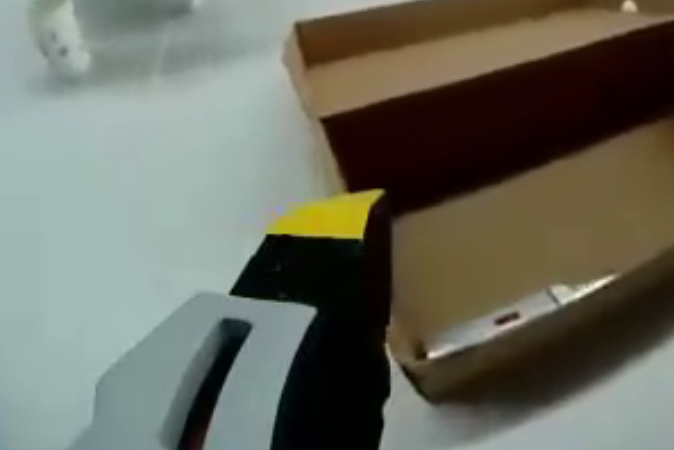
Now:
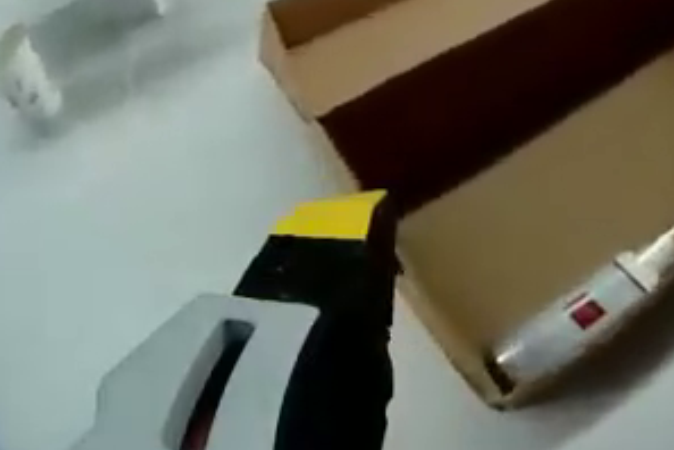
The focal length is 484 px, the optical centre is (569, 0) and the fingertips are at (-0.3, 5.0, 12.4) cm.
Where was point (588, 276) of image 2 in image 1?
[520, 299]
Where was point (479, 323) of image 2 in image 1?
[418, 324]
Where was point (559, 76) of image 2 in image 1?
[540, 128]
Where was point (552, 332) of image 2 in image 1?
[477, 341]
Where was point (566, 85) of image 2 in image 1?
[545, 138]
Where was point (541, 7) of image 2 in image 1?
[533, 63]
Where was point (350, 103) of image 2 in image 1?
[354, 111]
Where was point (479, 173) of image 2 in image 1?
[461, 196]
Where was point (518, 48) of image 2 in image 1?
[509, 97]
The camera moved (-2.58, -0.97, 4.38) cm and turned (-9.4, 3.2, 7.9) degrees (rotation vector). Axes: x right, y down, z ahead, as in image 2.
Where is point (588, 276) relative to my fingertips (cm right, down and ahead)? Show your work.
In image 1: (520, 299)
Lens distortion: too large to triangulate
Depth by eye: about 23.3 cm
Right of the camera: about 1.1 cm
Down from the camera: about 15.1 cm
From the fingertips = (right, down, depth) - fingertips = (1.1, 15.1, 23.3) - (-0.3, 5.0, 12.4) = (1.4, 10.1, 10.9) cm
Is that point where the fingertips would close? no
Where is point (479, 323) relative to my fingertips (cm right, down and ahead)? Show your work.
In image 1: (418, 324)
Lens distortion: too large to triangulate
Depth by eye: about 20.7 cm
Right of the camera: about -4.6 cm
Down from the camera: about 16.8 cm
From the fingertips = (right, down, depth) - fingertips = (-4.6, 16.8, 20.7) - (-0.3, 5.0, 12.4) = (-4.3, 11.8, 8.3) cm
Is that point where the fingertips would close? no
